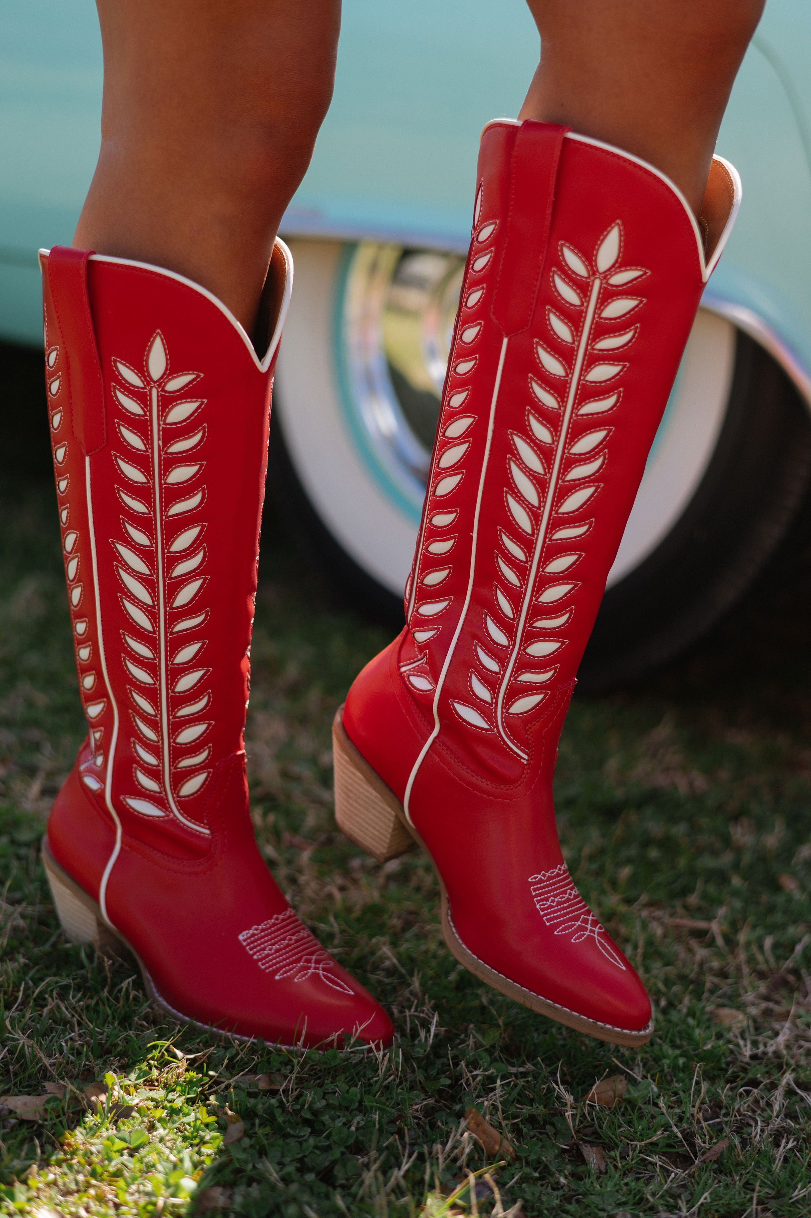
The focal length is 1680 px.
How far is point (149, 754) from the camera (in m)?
0.96
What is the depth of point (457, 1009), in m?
0.99
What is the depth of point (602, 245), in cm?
86.4
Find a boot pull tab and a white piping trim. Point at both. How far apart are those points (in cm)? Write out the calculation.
Boot pull tab: pixel (527, 222), depth ≈ 87.1 cm
White piping trim: pixel (469, 582), depth ≈ 94.5 cm
Difference in the image plane ≈ 18.8 cm
Depth difference = 94.5 − 87.1 = 7.4 cm
Distance = √(difference in the image plane² + depth difference²) = √(18.8² + 7.4²) = 20.2 cm
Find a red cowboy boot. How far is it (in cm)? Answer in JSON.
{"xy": [524, 551], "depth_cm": 91.9}
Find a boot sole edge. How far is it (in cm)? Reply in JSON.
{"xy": [388, 847], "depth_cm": 99.5}
